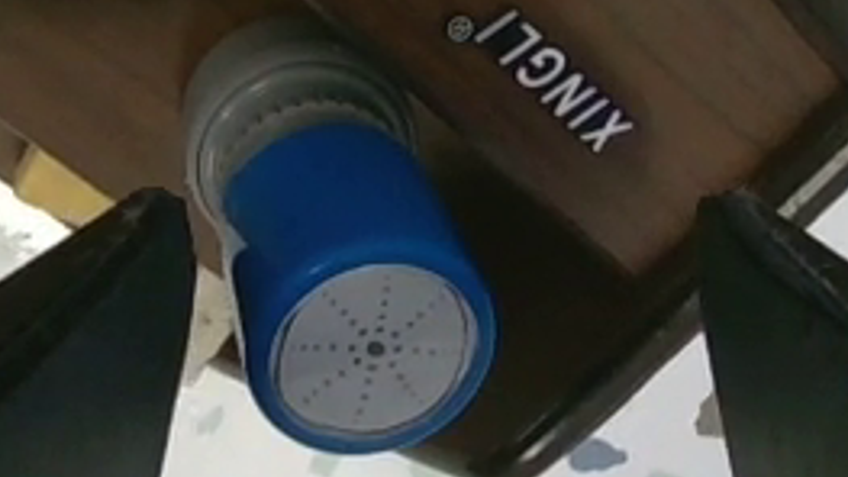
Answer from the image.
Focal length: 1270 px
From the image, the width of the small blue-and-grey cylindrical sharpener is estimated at 2.5 cm.
